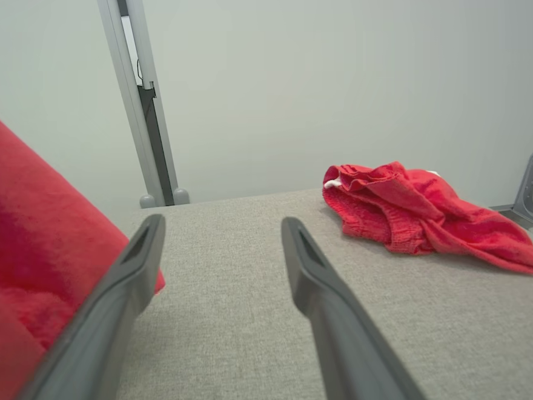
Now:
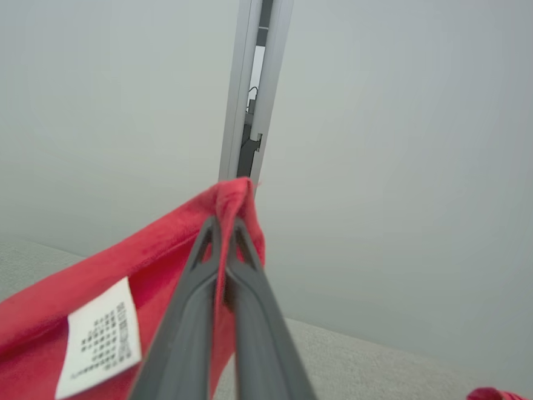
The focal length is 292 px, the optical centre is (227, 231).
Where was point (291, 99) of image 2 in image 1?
[165, 46]
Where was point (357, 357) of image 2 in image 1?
[260, 199]
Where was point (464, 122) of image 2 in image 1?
[302, 23]
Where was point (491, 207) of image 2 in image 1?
[348, 85]
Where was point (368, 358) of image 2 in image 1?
[267, 197]
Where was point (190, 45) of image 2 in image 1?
[63, 25]
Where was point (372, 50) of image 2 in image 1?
out of view
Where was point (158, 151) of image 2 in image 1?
[71, 129]
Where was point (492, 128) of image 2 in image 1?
[324, 22]
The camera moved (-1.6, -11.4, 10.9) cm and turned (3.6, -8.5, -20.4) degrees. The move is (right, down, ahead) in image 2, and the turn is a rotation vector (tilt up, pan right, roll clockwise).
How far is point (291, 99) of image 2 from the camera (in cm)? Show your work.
In image 1: (165, 46)
Lens distortion: small
With the camera's turn undone = (165, 46) rotated by (-3.6, 8.5, 20.4) degrees = (272, 69)
Shift in y = 69 - 99 = -30 px
Pixels from centre = 69 - 231 = -162 px
Depth = (focal length * move down - pixels from centre * move ahead) / shift = (292 * (-11.4) - (-162) * 10.9) / (-30) = (-3328.8 - (-1765.8)) / (-30) = -1563 / (-30) = 52.1 cm
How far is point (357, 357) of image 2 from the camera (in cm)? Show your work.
In image 1: (260, 199)
Lens distortion: small
With the camera's turn undone = (260, 199) rotated by (-3.6, 8.5, 20.4) degrees = (310, 238)
Shift in y = 238 - 357 = -119 px
Pixels from centre = 238 - 231 = 7 px
Depth = (focal length * move down - pixels from centre * move ahead) / shift = (292 * (-11.4) - 7 * 10.9) / (-119) = (-3328.8 - 76.3) / (-119) = -3405.1 / (-119) = 28.6 cm
